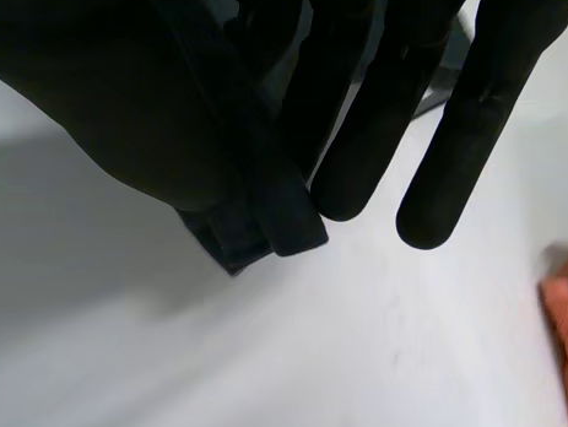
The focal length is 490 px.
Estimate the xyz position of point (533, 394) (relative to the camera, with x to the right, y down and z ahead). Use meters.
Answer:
(0.191, 0.139, 0.365)

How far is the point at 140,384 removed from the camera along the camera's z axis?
0.189 meters

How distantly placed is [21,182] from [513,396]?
0.347 meters

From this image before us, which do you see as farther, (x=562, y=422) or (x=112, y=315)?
(x=562, y=422)

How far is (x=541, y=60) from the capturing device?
54.9 cm

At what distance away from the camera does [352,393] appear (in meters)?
0.256

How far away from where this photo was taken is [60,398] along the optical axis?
0.171 metres

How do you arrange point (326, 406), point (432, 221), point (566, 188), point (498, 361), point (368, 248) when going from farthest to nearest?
1. point (566, 188)
2. point (498, 361)
3. point (368, 248)
4. point (326, 406)
5. point (432, 221)

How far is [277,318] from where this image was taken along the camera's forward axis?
0.784ft

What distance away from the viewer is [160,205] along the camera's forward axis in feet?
0.706

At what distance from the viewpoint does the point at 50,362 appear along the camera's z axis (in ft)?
0.565

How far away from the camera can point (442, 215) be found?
118 mm

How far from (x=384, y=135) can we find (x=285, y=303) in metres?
0.138

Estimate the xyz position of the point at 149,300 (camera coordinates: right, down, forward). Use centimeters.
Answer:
(-5.7, 3.6, 20.1)

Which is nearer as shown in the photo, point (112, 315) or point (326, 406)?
point (112, 315)

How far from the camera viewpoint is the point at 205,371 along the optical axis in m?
0.208

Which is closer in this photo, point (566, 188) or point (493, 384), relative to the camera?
point (493, 384)

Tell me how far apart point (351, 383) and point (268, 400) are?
56 mm

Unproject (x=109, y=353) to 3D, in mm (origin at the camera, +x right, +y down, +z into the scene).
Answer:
(-68, 55, 186)

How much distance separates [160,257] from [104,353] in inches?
1.82

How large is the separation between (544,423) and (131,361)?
33.0 cm

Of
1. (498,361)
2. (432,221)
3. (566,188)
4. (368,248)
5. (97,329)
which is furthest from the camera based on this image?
(566,188)

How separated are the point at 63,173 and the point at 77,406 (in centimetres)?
9.1
